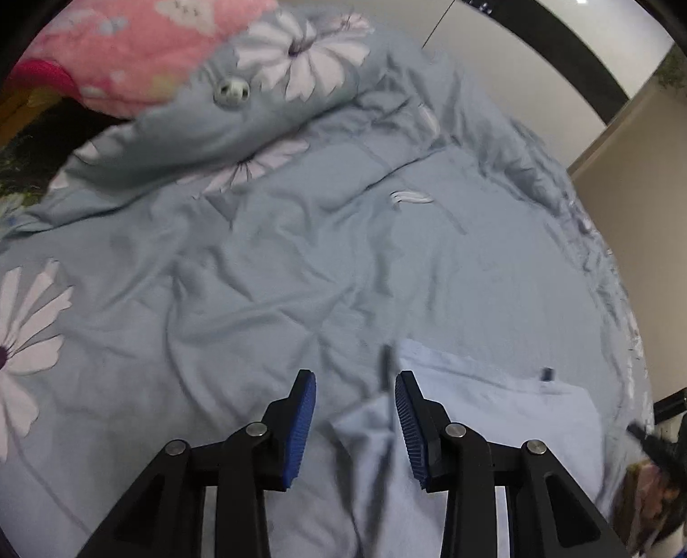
I want to know how far pixel (368,494) is from the camera. Answer in a sentence.
It's 15.5 centimetres away.

Nearer to camera: pixel (558,181), or pixel (144,160)? Tell me briefly.
Pixel (144,160), by the look of it.

Estimate how far from the lens pixel (539,234) is. Answer in a sentence.
Its depth is about 46.8 centimetres.

